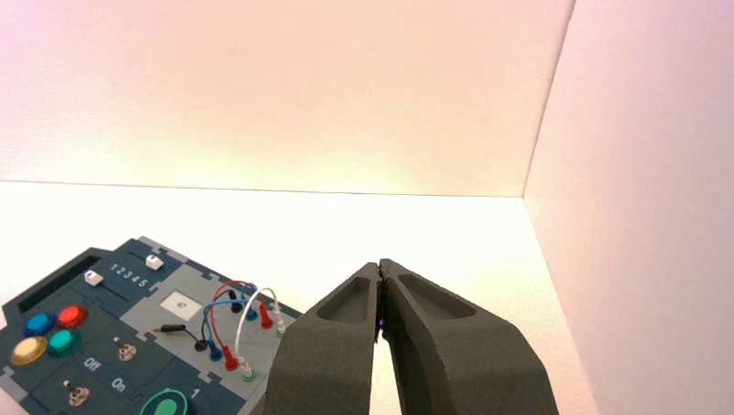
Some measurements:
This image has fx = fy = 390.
Query: Estimate depth: the surface at (565, 305). No need to be exact.
Result: About 54 centimeters.
Query: Quick one: how much further out is the surface at (453, 140) than the surface at (596, 208)? No need to be exact.
Result: About 20 centimeters.
Query: Compare the depth of the surface at (665, 91) and the surface at (575, 103); which is closer to the camera?
Result: The surface at (665, 91).
Query: How long would a straight line from the surface at (575, 103) to the surface at (665, 91) be? No need to be exact.
Result: About 17 centimeters.
Query: Estimate depth: the surface at (222, 206). No need to be exact.
Result: About 74 centimeters.
Query: Checking: how far is the surface at (674, 361) from my camera right now? No need to be exact.
Result: About 34 centimeters.
